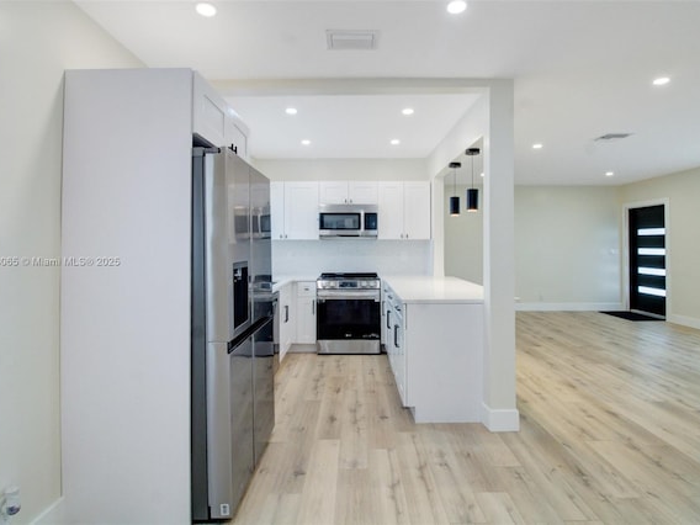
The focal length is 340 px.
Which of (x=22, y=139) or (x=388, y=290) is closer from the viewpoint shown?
(x=22, y=139)

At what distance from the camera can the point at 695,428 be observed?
2.52m

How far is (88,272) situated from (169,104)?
0.89m

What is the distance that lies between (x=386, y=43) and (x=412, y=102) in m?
0.92

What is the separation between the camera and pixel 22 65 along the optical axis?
4.83 feet

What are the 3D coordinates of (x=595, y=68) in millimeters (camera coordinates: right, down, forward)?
(1769, -1394, 2421)

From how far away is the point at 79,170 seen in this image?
5.43 ft

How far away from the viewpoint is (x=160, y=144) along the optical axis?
165 centimetres

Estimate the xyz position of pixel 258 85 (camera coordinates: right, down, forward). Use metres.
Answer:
(-0.70, -1.35, 2.62)

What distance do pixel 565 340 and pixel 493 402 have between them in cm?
309

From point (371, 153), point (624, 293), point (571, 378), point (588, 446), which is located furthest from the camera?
point (624, 293)

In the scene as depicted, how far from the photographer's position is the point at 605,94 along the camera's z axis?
112 inches

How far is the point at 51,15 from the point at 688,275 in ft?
27.3

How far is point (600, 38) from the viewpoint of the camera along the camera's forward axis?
207cm

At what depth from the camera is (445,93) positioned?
104 inches

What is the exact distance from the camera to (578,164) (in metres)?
5.33

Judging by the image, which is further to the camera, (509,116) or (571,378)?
(571,378)

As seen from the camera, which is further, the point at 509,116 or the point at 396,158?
the point at 396,158

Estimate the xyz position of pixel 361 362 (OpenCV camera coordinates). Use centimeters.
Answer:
(15, 121, 413)

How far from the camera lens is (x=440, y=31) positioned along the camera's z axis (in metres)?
2.00

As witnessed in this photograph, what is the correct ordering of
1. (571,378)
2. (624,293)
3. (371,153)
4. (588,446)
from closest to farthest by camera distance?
(588,446) < (571,378) < (371,153) < (624,293)

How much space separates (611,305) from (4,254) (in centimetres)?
886

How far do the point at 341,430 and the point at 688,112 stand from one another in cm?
437
